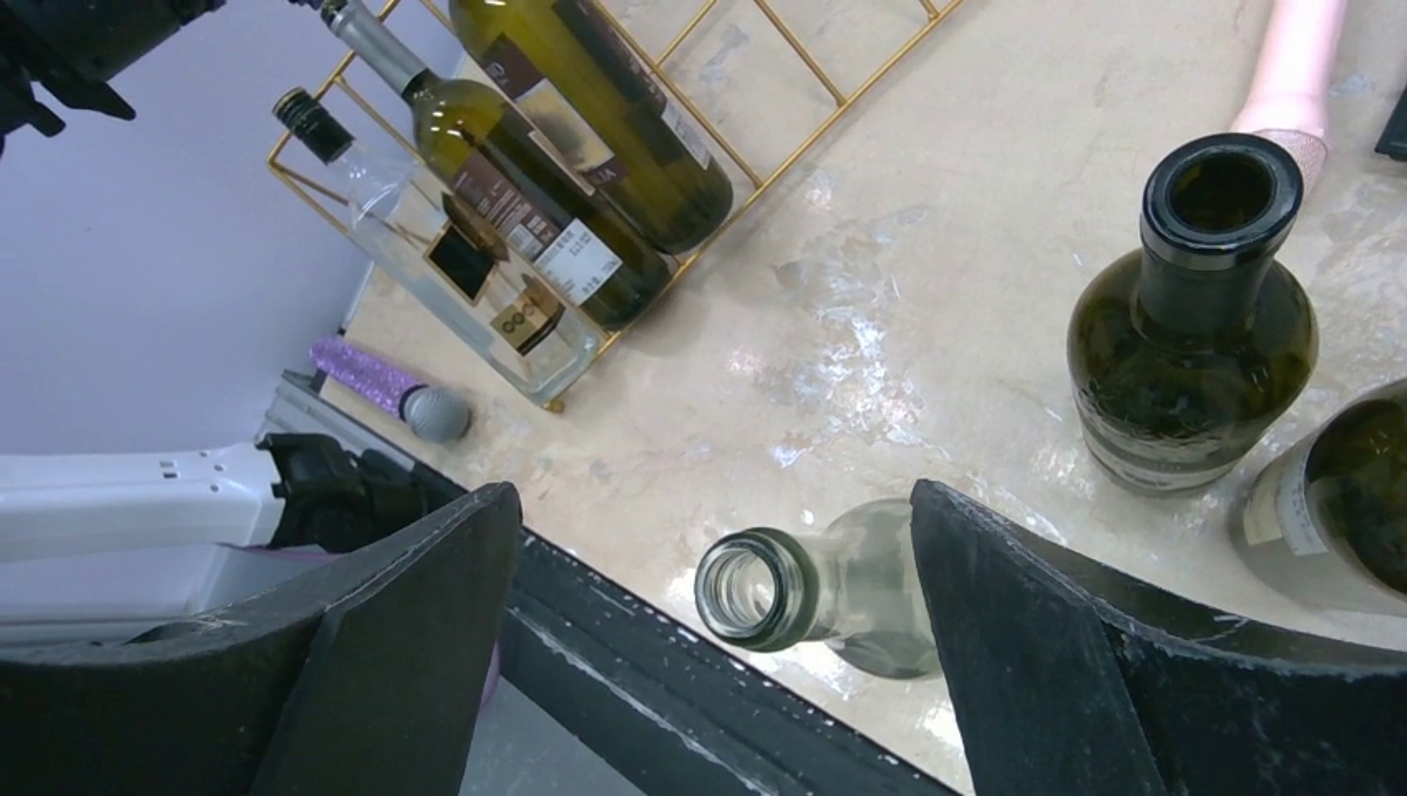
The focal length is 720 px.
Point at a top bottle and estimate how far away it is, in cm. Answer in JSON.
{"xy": [545, 45], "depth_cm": 40.5}
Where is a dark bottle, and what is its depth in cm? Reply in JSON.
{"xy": [1321, 534], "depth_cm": 22.6}
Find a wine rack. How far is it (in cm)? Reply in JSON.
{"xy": [842, 98], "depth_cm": 53.4}
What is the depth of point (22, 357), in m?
0.631
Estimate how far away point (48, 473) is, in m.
0.432
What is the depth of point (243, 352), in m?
0.776
